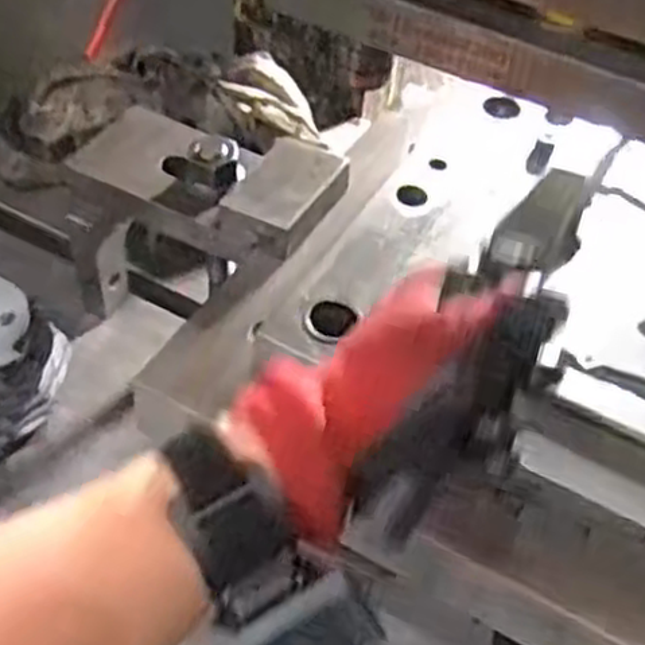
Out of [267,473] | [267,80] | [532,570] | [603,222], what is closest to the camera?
[267,473]

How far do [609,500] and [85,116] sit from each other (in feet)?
2.051

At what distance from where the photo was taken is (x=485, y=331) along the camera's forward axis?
0.350m

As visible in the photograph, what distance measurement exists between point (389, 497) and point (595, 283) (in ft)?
0.753

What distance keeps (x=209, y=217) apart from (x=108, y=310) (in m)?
0.174

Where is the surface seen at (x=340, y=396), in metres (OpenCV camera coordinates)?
(0.006, 0.026, 0.333)

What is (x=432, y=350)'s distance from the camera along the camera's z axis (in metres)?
0.343

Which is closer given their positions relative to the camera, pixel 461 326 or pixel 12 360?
pixel 461 326

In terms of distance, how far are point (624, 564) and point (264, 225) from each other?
28.7 cm

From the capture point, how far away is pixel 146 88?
34.18 inches

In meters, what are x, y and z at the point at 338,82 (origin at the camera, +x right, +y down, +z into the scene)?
(0.016, -0.242, 0.964)

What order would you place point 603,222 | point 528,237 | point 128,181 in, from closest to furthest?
point 528,237, point 603,222, point 128,181

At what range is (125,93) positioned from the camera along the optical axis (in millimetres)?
867

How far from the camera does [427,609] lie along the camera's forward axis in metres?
0.563

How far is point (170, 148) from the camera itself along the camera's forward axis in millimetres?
679

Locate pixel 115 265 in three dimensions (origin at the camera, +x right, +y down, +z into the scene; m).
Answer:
(-0.164, -0.045, 0.740)

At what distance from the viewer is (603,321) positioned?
0.503m

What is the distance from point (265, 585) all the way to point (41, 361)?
0.348 m

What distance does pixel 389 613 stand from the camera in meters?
0.562

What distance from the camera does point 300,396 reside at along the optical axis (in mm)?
331

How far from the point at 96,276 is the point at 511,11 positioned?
0.483 metres

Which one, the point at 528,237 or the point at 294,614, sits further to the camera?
the point at 528,237

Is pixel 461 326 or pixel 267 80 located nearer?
pixel 461 326
